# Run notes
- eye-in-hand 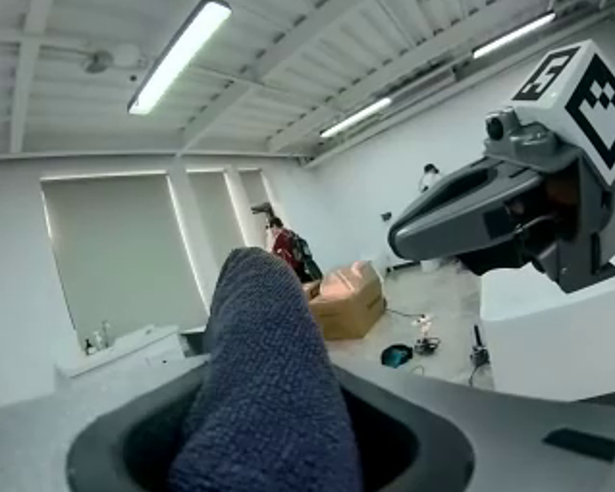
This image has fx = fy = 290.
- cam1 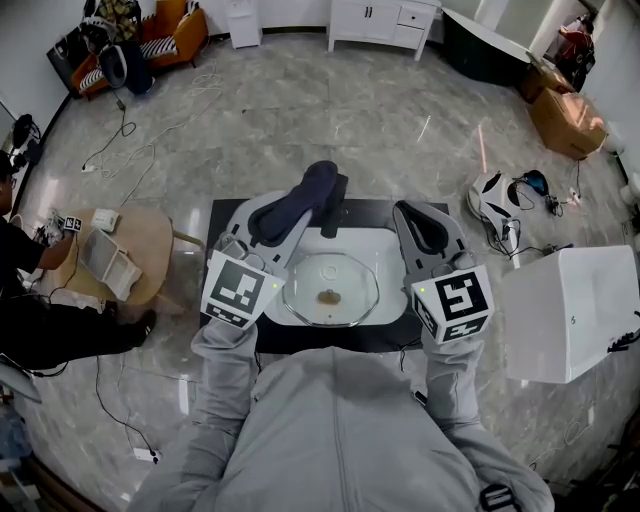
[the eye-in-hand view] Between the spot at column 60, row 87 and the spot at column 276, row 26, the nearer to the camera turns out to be the spot at column 60, row 87.
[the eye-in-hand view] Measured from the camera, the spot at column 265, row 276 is 0.1 m away.
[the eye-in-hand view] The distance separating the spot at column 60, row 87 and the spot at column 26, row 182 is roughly 1.0 m.
